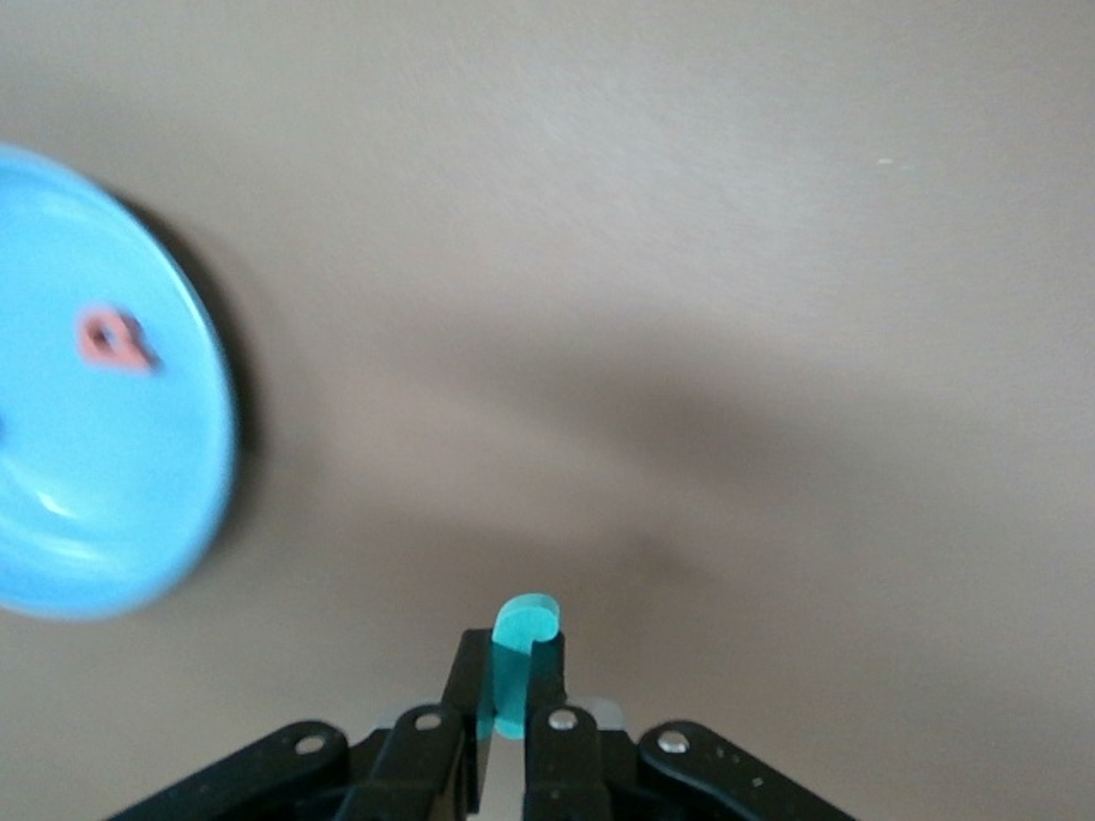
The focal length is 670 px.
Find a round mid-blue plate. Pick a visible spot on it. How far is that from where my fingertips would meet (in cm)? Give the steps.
Where the fingertips would meet: pixel (511, 668), depth ≈ 16.4 cm
Round mid-blue plate: pixel (115, 377), depth ≈ 28.9 cm
Forward = object depth - fingertip depth = 28.9 - 16.4 = 12.5 cm
Right of the fingertips ≈ -18.2 cm
Down from the fingertips ≈ -8.0 cm
Total distance = √(forward² + right² + down²) = √(12.5² + (-18.2)² + (-8.0)²) = 23.5 cm
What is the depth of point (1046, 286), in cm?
23.6
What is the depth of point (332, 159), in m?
0.262
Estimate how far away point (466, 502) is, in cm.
28.5
